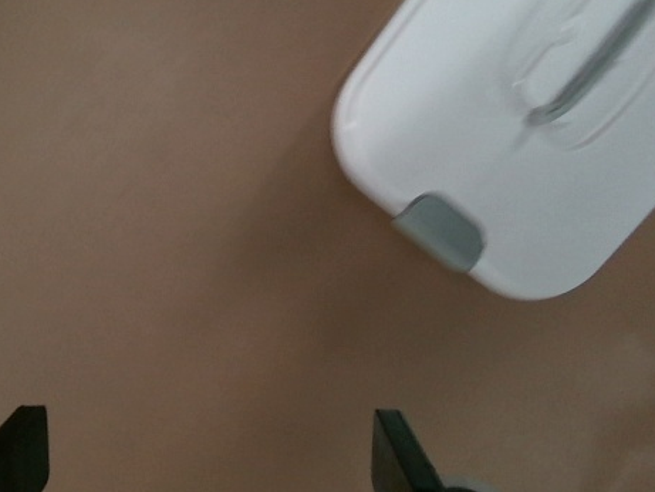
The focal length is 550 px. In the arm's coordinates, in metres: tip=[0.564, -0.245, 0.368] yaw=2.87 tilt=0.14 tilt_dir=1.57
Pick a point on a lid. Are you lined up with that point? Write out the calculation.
Lid: pixel (542, 95)
Where the gripper would land: (222, 194)
Offset right in the picture: about 0.224 m
Offset up in the picture: about 0.089 m
Picture right, in the arm's axes = (cos(yaw), sin(yaw)) = (cos(2.87), sin(2.87)) = (-0.963, 0.268)
Picture up, in the arm's axes = (-sin(yaw), cos(yaw)) = (-0.268, -0.963)
Move = offset right * picture right + offset up * picture up = 0.224 * (-0.963, 0.268) + 0.089 * (-0.268, -0.963) = (-0.240, -0.026) m
Target = tip + move = (0.564, -0.245) + (-0.240, -0.026) = (0.324, -0.271) m
Length of the move = sqrt((-0.240)^2 + (-0.026)^2) = 0.241 m
Lined up (within 0.02 m)? 0.241 >= 0.02, so no
